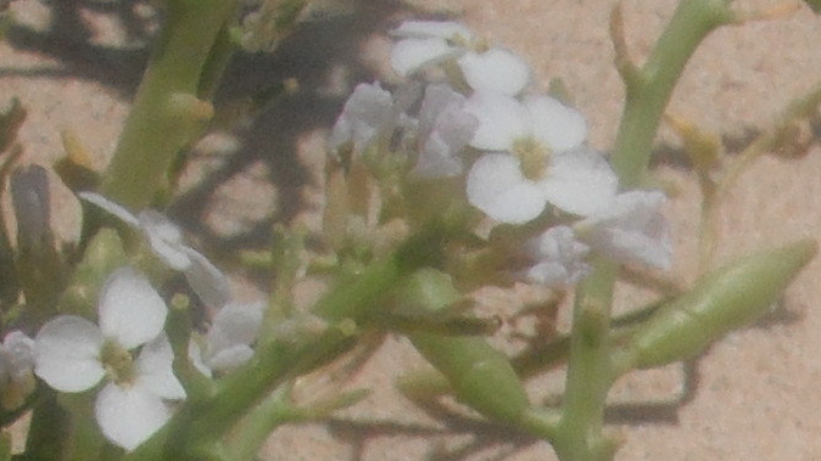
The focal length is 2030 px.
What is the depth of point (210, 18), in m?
0.158
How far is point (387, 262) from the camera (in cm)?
13.2
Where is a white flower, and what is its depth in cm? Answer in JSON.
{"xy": [115, 360], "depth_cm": 14.4}
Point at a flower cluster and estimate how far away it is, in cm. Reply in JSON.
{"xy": [503, 152], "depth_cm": 13.9}
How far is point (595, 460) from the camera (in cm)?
15.7
